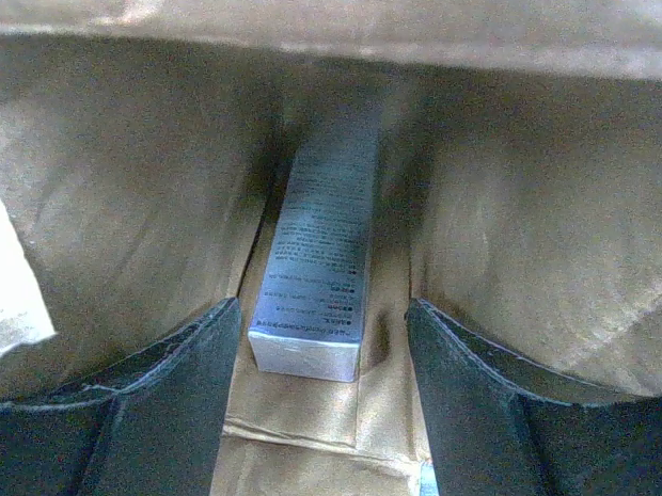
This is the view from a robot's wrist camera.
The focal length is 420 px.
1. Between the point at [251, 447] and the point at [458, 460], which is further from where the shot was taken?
The point at [251, 447].
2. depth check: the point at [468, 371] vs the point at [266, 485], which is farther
The point at [266, 485].
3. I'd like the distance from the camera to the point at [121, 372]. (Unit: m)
0.083 m.
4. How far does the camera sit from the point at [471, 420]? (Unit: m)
0.085 m.
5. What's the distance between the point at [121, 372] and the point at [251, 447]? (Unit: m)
0.107 m.
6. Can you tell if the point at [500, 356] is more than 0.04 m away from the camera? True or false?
True.
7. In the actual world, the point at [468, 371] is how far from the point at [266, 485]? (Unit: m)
0.117 m.
